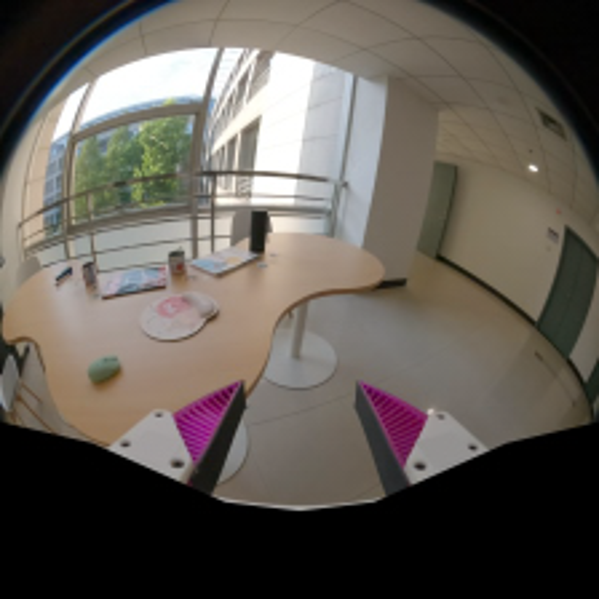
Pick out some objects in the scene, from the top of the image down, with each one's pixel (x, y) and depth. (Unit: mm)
green door: [445, 175]; 3748 mm
white chair: [242, 217]; 1765 mm
colorful magazine: [231, 258]; 1020 mm
printed cup: [177, 258]; 806 mm
colorful magazine: [116, 284]; 707 mm
white computer mouse: [204, 306]; 664 mm
round pink mouse pad: [175, 316]; 614 mm

